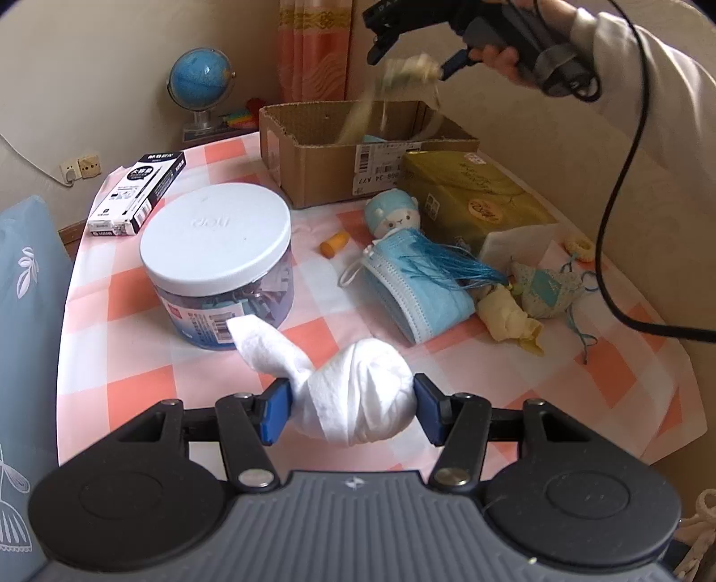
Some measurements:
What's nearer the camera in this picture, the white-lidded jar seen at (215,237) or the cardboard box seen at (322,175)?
the white-lidded jar
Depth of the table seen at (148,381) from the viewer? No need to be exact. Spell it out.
one hundred ninety millimetres
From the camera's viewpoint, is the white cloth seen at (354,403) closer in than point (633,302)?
yes
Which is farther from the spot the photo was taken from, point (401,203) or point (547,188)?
point (547,188)
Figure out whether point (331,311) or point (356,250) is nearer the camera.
point (331,311)
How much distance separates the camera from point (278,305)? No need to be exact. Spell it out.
two hundred twenty millimetres
